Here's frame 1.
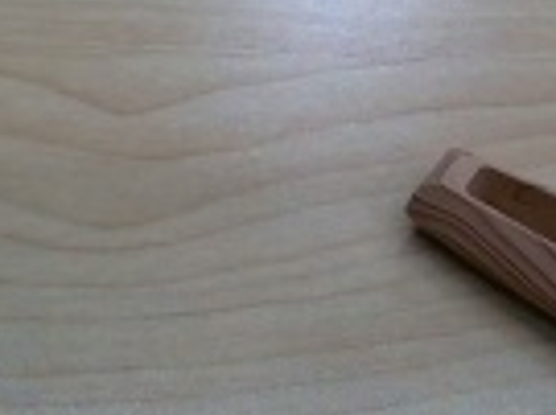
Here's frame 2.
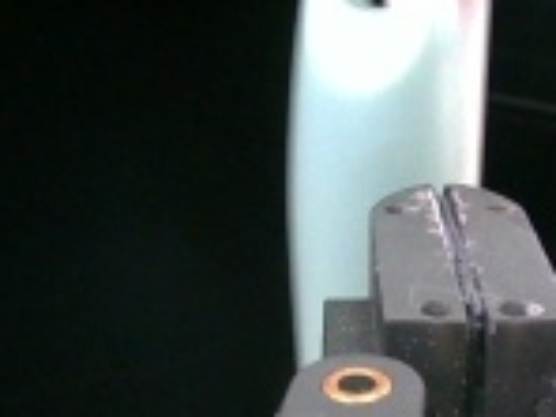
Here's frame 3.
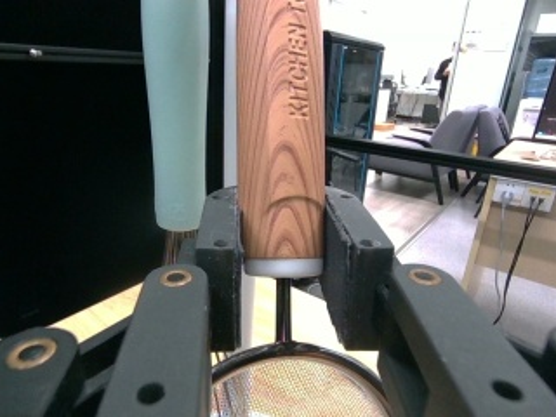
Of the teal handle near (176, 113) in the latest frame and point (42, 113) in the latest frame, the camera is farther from point (42, 113) in the latest frame.
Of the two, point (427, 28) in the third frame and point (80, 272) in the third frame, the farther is point (427, 28) in the third frame.
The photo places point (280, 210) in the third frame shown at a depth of 9.4 centimetres.
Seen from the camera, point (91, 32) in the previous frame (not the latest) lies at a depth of 119.5 centimetres.
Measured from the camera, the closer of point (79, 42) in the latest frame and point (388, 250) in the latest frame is point (388, 250) in the latest frame.
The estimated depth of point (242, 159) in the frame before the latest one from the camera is 138.0 centimetres.
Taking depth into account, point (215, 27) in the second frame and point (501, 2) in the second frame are 49.2 centimetres apart.
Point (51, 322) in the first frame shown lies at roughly 13.2 centimetres from the camera.
